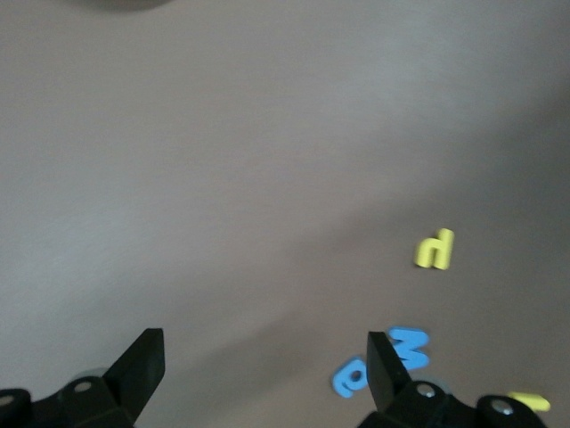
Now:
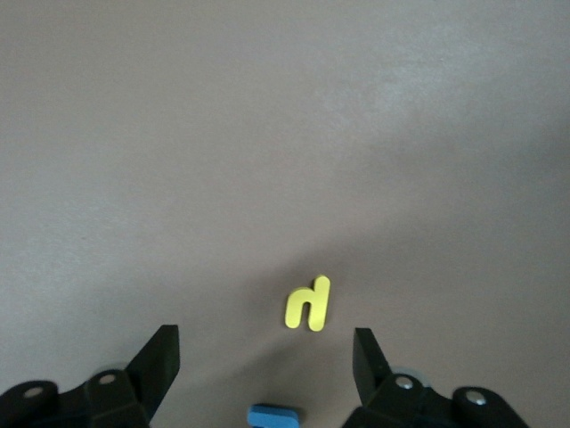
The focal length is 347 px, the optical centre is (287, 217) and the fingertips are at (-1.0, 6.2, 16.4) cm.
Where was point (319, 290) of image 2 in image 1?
[442, 238]
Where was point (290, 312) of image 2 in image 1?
[420, 255]
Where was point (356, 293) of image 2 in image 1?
[467, 241]
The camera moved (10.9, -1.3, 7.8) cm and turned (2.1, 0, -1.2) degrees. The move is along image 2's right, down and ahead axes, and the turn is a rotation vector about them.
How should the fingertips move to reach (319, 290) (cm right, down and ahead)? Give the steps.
In image 1: (442, 238)
Lens distortion: small
Corrected for the turn = (442, 238) rotated by (-2.1, 0, 1.2) degrees = (442, 254)
Parallax in x = 442 - 319 = 123 px
Pixels from centre = 442 - 287 = 155 px
Depth = (focal length * move right - pixels from centre * move ahead) / parallax = (347 * 10.9 - 155 * 7.8) / 123 = (3782.3 - 1209) / 123 = 2573.3 / 123 = 20.9 cm
Right of the camera = (x - centre x) * depth / focal length = (319 - 287) * 20.9 / 347 = 1.9 cm
Down from the camera = (y - centre y) * depth / focal length = (290 - 217) * 20.9 / 347 = 4.4 cm
Offset = (right, down, depth) - fingertips = (1.9, 4.4, 20.9) - (-1.0, 6.2, 16.4) = (2.9, -1.8, 4.5) cm
Would the fingertips close on that exact spot? no
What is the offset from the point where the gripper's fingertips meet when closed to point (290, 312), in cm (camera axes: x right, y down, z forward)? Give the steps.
In image 1: (420, 255)
Lens distortion: small
Corrected for the turn = (420, 255) rotated by (-2.1, 0, 1.2) degrees = (420, 271)
Parallax in x = 420 - 290 = 130 px
Pixels from centre = 420 - 287 = 133 px
Depth = (focal length * move right - pixels from centre * move ahead) / parallax = (347 * 10.9 - 133 * 7.8) / 130 = (3782.3 - 1037.4) / 130 = 2744.9 / 130 = 21.1 cm
Right of the camera = (x - centre x) * depth / focal length = (290 - 287) * 21.1 / 347 = 0.2 cm
Down from the camera = (y - centre y) * depth / focal length = (312 - 217) * 21.1 / 347 = 5.8 cm
Offset = (right, down, depth) - fingertips = (0.2, 5.8, 21.1) - (-1.0, 6.2, 16.4) = (1.2, -0.4, 4.7) cm
Would the fingertips close on that exact spot? no
